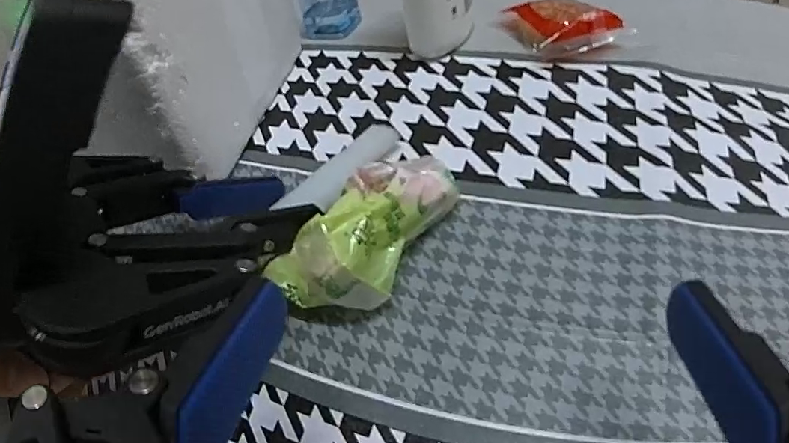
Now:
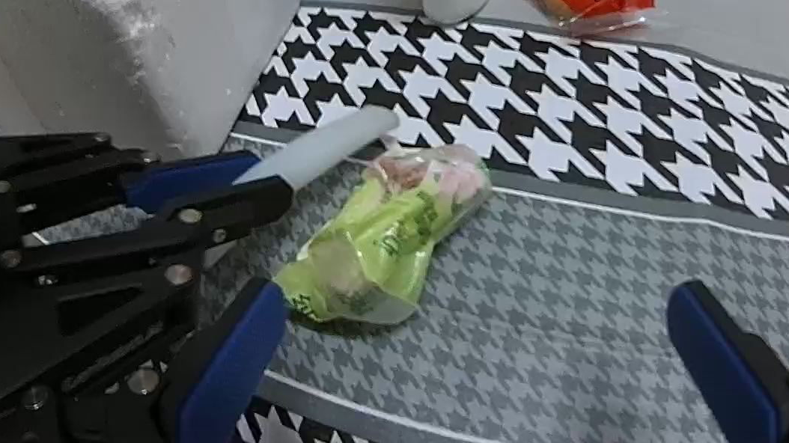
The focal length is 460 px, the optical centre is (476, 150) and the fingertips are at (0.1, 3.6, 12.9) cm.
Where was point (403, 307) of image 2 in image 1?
[376, 295]
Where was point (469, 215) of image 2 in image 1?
[439, 219]
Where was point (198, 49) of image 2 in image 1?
[209, 86]
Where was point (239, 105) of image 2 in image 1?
[246, 136]
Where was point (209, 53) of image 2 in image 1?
[219, 90]
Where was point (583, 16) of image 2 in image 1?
[553, 41]
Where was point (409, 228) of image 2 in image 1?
[378, 224]
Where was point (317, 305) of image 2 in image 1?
[301, 292]
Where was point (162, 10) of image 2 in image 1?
[175, 52]
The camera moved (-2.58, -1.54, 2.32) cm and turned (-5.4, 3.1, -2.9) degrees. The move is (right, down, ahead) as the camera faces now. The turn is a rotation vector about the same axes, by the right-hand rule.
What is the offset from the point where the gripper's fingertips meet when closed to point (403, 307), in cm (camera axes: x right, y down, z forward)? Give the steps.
In image 1: (376, 295)
Lens distortion: small
Without the rotation = (376, 295) rotated by (5.4, -3.1, 2.9) degrees = (346, 244)
Disparity in y = 244 - 307 = -63 px
Pixels from centre = 244 - 150 = 94 px
Depth = (focal length * move down - pixels from centre * move ahead) / disparity = (460 * (-1.54) - 94 * 2.32) / (-63) = (-708.4 - 218.08) / (-63) = -926.48 / (-63) = 14.7 cm
Right of the camera ~ -2.4 cm
Down from the camera ~ 5.3 cm
Offset = (right, down, depth) - fingertips = (-2.4, 5.3, 14.7) - (0.1, 3.6, 12.9) = (-2.5, 1.7, 1.8) cm
Would closing now pinch that exact spot? no
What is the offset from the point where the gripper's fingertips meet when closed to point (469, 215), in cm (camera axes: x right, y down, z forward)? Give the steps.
In image 1: (439, 219)
Lens distortion: small
Without the rotation = (439, 219) rotated by (5.4, -3.1, 2.9) degrees = (412, 173)
Disparity in x = 412 - 469 = -57 px
Pixels from centre = 412 - 476 = -64 px
Depth = (focal length * move right - pixels from centre * move ahead) / disparity = (460 * (-2.58) - (-64) * 2.32) / (-57) = (-1186.8 - (-148.48)) / (-57) = -1038.32 / (-57) = 18.2 cm
Right of the camera = (x - centre x) * depth / focal length = (469 - 476) * 18.2 / 460 = -0.3 cm
Down from the camera = (y - centre y) * depth / focal length = (215 - 150) * 18.2 / 460 = 2.6 cm
Offset = (right, down, depth) - fingertips = (-0.3, 2.6, 18.2) - (0.1, 3.6, 12.9) = (-0.4, -1.0, 5.3) cm
Would closing now pinch that exact spot? no
